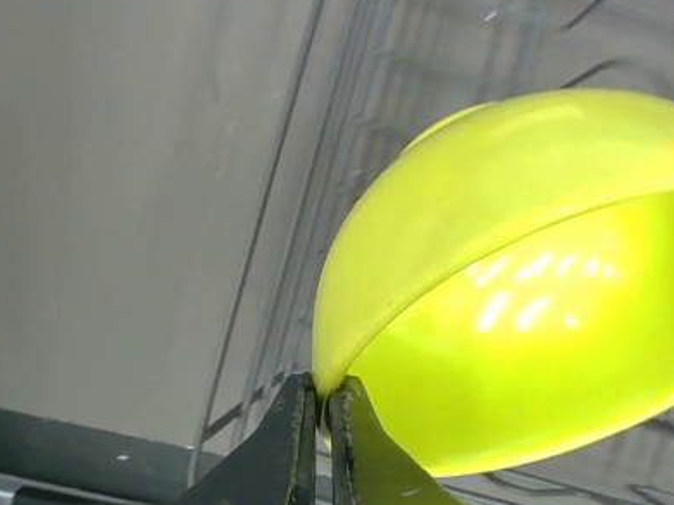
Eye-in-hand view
Depth comparison of the point at (x=605, y=428) and the point at (x=100, y=490): the farther is the point at (x=100, y=490).
Depth comparison of the yellow bowl near (x=571, y=271) and the point at (x=28, y=478): the farther is the point at (x=28, y=478).
Depth comparison of the point at (x=326, y=328) and the point at (x=171, y=159): the farther is the point at (x=171, y=159).
The Euclidean distance from the point at (x=83, y=37) to the yellow bowl near (x=571, y=271) measures 24.1 centimeters.
The segment joining the point at (x=100, y=490) and the point at (x=116, y=137) has a length of 17.0 centimeters.
The estimated depth of the point at (x=83, y=37) from the camera is 31.1 centimeters.
The point at (x=116, y=137) is at a depth of 31.1 centimeters.
